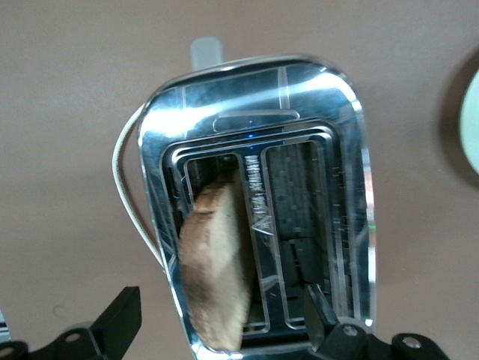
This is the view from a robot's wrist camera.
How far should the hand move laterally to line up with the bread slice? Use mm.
4 millimeters left, more or less.
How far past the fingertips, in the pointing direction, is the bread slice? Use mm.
Something like 12 millimeters.
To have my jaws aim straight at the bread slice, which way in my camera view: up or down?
Up, in the camera frame.
